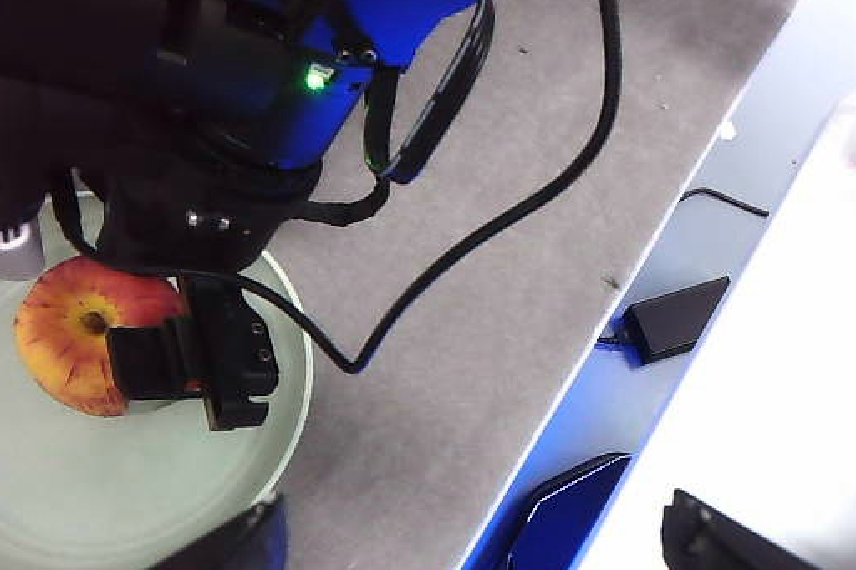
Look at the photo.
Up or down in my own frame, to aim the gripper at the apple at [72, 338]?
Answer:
Move down.
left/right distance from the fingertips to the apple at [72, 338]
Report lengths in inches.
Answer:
Just about 6.9 in left.
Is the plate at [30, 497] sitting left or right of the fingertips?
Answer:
left
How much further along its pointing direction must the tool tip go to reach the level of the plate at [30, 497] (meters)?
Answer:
0.200 m from the fingertips.
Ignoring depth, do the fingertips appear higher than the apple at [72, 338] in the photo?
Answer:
No.
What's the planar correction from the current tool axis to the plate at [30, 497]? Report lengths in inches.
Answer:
Move 8.3 in left and 4.5 in down.
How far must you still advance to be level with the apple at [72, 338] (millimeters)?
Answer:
199 mm more.
